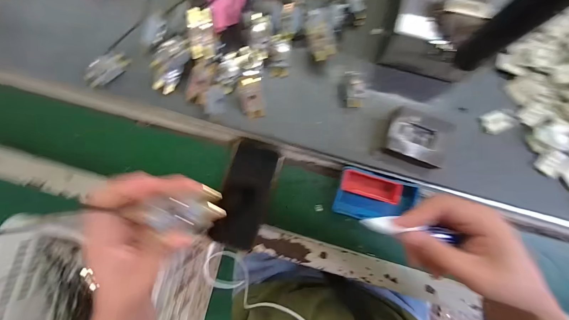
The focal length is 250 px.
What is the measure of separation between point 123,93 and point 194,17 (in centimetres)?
16.9

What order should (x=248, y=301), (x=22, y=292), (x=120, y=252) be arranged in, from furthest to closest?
1. (x=22, y=292)
2. (x=248, y=301)
3. (x=120, y=252)

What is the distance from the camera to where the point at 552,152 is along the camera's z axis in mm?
356

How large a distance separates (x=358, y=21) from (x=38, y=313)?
38.52 inches

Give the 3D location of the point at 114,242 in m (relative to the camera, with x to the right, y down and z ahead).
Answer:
(-0.132, 0.064, 0.198)

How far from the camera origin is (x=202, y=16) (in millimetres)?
345

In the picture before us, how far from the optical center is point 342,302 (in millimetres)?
385

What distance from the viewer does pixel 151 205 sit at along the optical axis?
0.619 feet

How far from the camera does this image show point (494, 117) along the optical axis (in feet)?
1.218

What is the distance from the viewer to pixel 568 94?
1.186 ft

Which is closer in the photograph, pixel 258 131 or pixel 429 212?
pixel 429 212

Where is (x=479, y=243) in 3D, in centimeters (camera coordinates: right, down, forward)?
(15.6, 6.7, 20.3)

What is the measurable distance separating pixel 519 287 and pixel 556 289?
1.042 ft

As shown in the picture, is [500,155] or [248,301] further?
[248,301]

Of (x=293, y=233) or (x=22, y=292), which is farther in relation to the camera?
(x=22, y=292)

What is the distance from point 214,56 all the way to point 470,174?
42.5 cm

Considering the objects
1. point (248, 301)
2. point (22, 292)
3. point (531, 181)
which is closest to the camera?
point (531, 181)

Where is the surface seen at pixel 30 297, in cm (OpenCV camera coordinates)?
(-61.3, 33.2, 61.2)

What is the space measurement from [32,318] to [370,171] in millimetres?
875

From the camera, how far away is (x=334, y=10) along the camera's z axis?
0.366 meters

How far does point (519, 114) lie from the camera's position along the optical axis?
0.366 m

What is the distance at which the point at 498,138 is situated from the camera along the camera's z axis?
1.195ft

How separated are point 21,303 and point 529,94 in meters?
1.079
